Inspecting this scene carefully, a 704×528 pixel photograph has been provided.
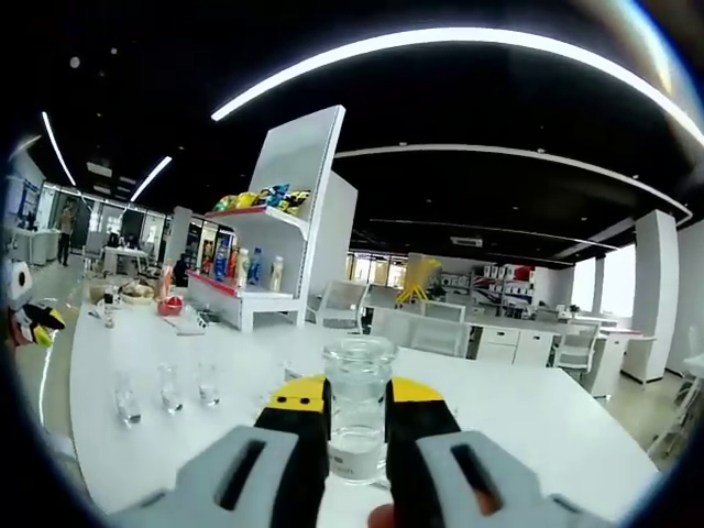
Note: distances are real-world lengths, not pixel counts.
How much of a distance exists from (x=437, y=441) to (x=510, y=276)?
248.55 inches

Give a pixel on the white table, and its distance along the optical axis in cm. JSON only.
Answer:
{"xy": [528, 422], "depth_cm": 36.2}

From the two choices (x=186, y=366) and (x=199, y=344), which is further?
(x=199, y=344)

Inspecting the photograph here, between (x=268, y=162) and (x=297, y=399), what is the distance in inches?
66.95

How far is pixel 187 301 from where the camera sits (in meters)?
0.99

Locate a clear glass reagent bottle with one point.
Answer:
(359, 409)

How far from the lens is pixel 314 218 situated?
1180 mm

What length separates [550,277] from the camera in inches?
178.66

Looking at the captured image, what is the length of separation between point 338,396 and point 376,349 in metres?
0.03

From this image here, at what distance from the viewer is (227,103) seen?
5.465 feet

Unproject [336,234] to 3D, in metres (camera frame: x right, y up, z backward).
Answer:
(-0.396, 0.475, -3.596)

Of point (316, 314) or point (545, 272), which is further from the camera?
point (545, 272)

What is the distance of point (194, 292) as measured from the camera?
1116 mm

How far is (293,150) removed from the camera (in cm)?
133.2

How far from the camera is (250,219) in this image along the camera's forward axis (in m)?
1.06

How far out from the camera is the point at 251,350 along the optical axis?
0.70m

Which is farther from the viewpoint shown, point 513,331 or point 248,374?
point 513,331

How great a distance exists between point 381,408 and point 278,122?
329.9cm

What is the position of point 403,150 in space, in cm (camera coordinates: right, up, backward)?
(53.8, 148.5, -270.1)
